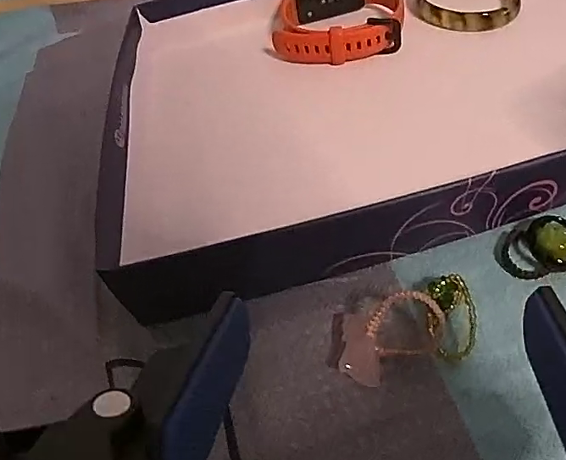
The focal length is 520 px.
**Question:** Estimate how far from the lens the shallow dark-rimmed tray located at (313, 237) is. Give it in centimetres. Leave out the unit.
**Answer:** 15.3

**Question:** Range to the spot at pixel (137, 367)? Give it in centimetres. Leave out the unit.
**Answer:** 16.1

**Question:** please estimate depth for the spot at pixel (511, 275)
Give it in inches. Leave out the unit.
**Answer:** 6.2

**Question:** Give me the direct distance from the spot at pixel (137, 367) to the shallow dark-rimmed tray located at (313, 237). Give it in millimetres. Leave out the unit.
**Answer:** 72

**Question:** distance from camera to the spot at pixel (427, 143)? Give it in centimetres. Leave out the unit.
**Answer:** 20.0

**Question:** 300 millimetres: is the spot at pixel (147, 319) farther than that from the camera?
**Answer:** no

